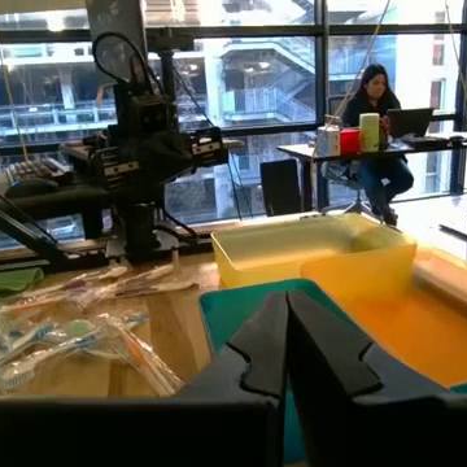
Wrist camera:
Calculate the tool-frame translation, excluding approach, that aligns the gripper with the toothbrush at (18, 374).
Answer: Left by 234 mm; down by 211 mm.
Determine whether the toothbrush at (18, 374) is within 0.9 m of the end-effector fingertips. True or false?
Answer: True.
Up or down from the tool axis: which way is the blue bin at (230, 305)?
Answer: Down.
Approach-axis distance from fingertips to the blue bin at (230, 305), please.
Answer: 295 mm.
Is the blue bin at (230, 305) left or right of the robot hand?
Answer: Left.
